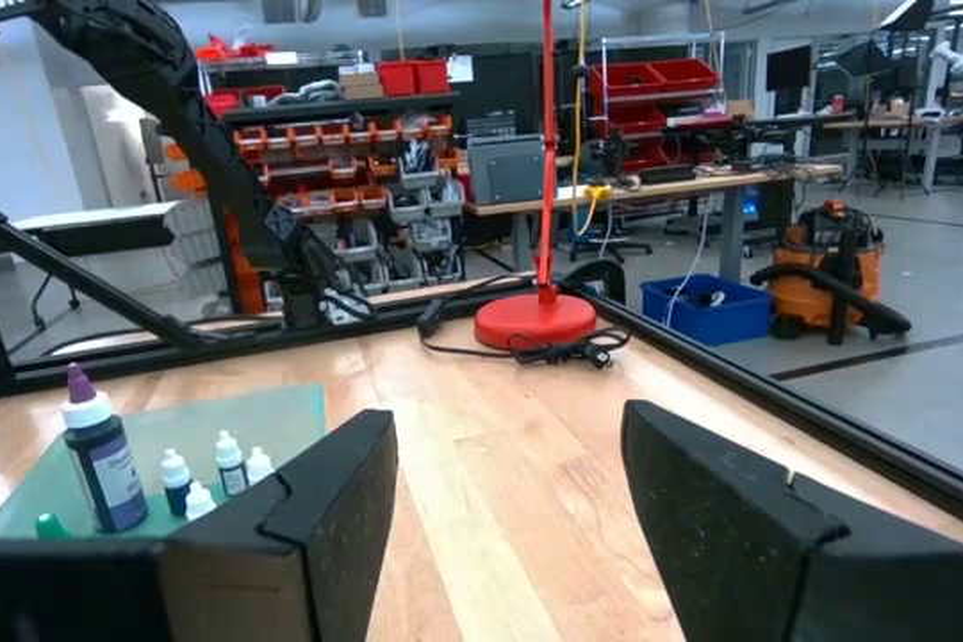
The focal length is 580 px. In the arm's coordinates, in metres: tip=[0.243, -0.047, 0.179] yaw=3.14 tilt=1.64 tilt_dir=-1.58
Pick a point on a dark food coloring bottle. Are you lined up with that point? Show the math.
Dark food coloring bottle: pixel (93, 437)
Going straight down, the gripper lands: below the picture
Error right in the picture ~ -0.253 m
Error up in the picture ~ 0.231 m
Picture right, in the arm's axes = (cos(yaw), sin(yaw)) = (cos(3.14), sin(3.14)) = (-1.000, 0.002)
Picture up, in the arm's axes = (-sin(yaw), cos(yaw)) = (-0.002, -1.000)
Move = error right * picture right + error up * picture up = -0.253 * (-1.000, 0.002) + 0.231 * (-0.002, -1.000) = (0.253, -0.232) m
Goal = tip + move = (0.243, -0.047) + (0.253, -0.232) = (0.496, -0.279) m
Distance to move = sqrt(0.253**2 + (-0.232)**2) = 0.343 m
Lined up (within 0.02 m)? 0.343 >= 0.02, so no
